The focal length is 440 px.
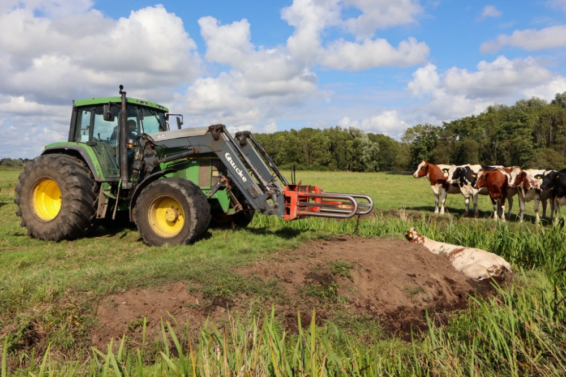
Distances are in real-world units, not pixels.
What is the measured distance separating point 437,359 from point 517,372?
20.0 inches

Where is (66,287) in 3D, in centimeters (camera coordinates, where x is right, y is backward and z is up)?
(-230, -472, -106)

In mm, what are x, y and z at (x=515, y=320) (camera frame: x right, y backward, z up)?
(1830, -3502, -1038)

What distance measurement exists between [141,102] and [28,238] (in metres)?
3.34

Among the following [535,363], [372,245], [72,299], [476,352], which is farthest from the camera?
[372,245]

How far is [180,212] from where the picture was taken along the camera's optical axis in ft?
25.7

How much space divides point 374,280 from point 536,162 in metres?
39.9

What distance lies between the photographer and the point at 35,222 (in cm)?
835

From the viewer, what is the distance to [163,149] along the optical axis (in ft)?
28.5

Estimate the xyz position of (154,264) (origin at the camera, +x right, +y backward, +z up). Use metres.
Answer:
(-1.65, -5.71, -0.98)

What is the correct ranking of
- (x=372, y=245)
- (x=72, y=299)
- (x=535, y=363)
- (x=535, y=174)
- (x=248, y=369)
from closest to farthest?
(x=248, y=369) → (x=535, y=363) → (x=72, y=299) → (x=372, y=245) → (x=535, y=174)

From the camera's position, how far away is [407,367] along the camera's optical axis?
341cm

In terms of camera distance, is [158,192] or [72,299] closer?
[72,299]

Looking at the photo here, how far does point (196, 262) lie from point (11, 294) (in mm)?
2101

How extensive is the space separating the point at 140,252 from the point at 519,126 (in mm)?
47611

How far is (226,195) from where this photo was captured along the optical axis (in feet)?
26.9

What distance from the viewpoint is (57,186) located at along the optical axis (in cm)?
871

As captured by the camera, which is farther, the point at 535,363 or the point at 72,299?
the point at 72,299

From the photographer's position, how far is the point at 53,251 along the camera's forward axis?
7.29 m

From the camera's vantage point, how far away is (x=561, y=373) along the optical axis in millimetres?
2859

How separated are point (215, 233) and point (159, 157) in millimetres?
1860

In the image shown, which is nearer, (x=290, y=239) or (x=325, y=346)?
(x=325, y=346)

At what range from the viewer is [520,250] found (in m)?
6.92
